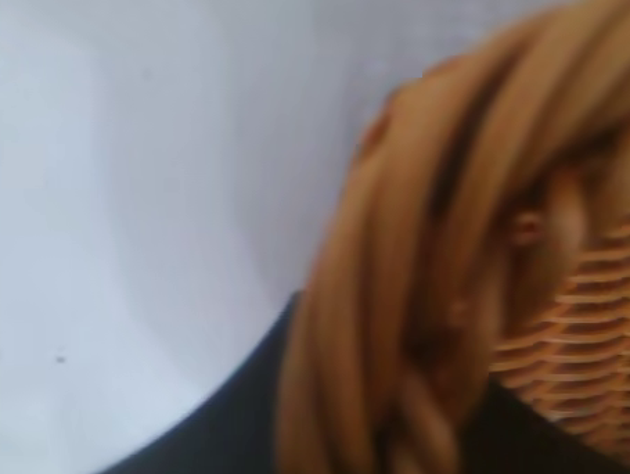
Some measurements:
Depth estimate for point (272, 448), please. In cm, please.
About 7.2 centimetres
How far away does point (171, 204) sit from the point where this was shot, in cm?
About 17.2 centimetres
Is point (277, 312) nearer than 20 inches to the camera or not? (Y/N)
Y
